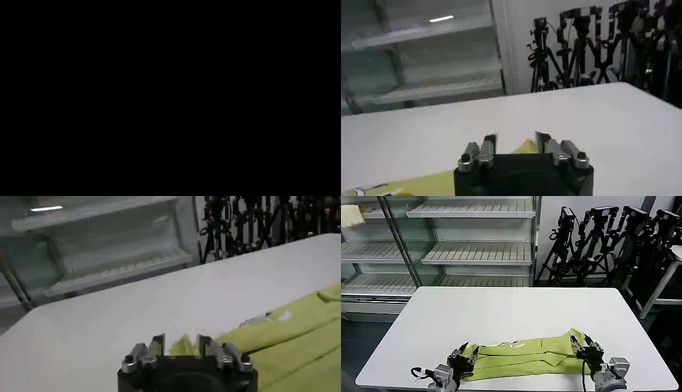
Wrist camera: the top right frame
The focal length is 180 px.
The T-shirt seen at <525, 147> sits 35 cm from the camera.
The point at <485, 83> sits 114 cm from the camera.
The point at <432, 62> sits 144 cm from the camera.
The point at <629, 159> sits 28 cm from the camera.
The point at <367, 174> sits 34 cm from the camera.
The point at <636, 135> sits 33 cm from the camera.
